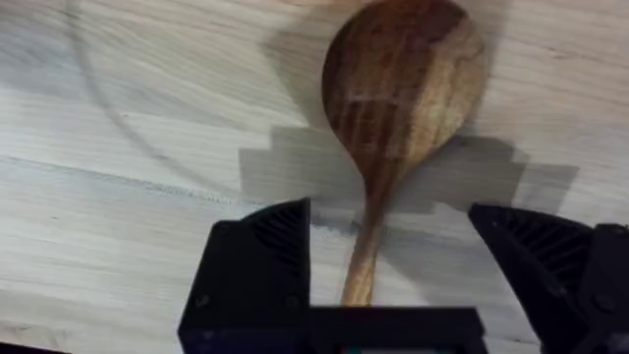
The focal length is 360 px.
Q1. I'd like the distance from the camera to point x=96, y=244.
A1. 25.5 centimetres

Q2. Could you estimate how far point x=339, y=31 is from the camera?
A2. 14.6 centimetres

Q3. From the camera's point of view, which is nearer: point x=612, y=116 or point x=496, y=284?
A3. point x=612, y=116

Q4. What is the depth value of point x=135, y=108?
A4. 19.2 centimetres

Q5. Please give distance of point x=96, y=244 from point x=612, y=116.
A5. 31.8 centimetres

Q6. How far does the camera sit from point x=408, y=152?
A6. 17.9 centimetres

